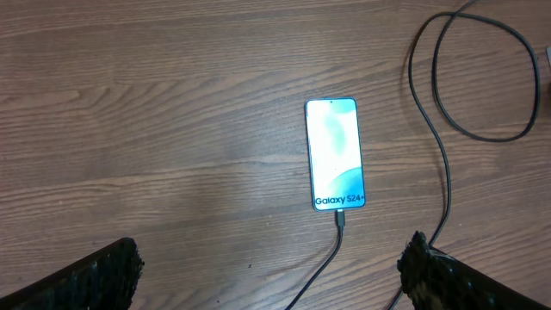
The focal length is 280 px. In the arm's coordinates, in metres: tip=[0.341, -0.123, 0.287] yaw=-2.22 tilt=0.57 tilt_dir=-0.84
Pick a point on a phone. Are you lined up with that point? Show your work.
Phone: at (331, 113)
Going straight down, the gripper lands at: (248, 202)
Offset right in the picture ≈ 0.115 m
Offset up in the picture ≈ 0.128 m
Picture right, in the arm's axes = (cos(yaw), sin(yaw)) = (cos(-2.22), sin(-2.22)) = (-0.605, -0.797)
Picture up, in the arm's axes = (-sin(yaw), cos(yaw)) = (0.797, -0.605)
Move = offset right · picture right + offset up · picture up = 0.115 · (-0.605, -0.797) + 0.128 · (0.797, -0.605) = (0.032, -0.169) m
Target = tip + move = (0.341, -0.123) + (0.032, -0.169) = (0.373, -0.292) m
Distance to move = √(0.032² + (-0.169)²) = 0.172 m
Lined up (within 0.02 m)? 0.172 ≥ 0.02, so no
